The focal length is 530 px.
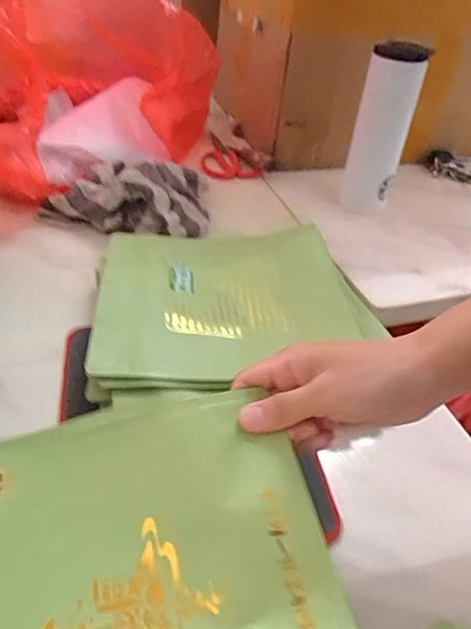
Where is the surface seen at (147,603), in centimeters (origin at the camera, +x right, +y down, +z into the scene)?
(-4.6, 15.0, 27.9)

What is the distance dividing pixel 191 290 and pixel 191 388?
0.132m

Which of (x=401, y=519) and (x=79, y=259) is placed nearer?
(x=401, y=519)

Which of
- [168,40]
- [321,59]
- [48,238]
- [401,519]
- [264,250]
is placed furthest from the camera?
[168,40]

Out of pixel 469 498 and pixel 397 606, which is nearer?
pixel 397 606

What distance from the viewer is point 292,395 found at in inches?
12.82

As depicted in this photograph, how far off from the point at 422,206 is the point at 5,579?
2.323ft

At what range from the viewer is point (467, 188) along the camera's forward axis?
841mm

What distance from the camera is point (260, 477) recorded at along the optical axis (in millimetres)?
312

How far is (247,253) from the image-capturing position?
575 mm

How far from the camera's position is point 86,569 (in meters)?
0.288

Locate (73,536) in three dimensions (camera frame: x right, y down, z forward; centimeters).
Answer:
(-9.1, 12.4, 29.7)

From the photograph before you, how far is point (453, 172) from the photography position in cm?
86.2

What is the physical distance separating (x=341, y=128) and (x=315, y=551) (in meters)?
0.674

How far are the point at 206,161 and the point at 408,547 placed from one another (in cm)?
62.6

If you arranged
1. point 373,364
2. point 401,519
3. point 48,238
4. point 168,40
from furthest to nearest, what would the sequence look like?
1. point 168,40
2. point 48,238
3. point 401,519
4. point 373,364

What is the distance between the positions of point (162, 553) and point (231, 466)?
0.060m

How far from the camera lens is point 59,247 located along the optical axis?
2.066 ft

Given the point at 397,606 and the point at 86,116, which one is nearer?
the point at 397,606

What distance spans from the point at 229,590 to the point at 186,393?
0.169 m

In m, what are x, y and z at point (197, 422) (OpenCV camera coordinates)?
(-0.024, 0.066, 0.329)

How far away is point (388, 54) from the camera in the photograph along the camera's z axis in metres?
0.616

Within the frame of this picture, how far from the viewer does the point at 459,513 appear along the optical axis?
41.4 centimetres
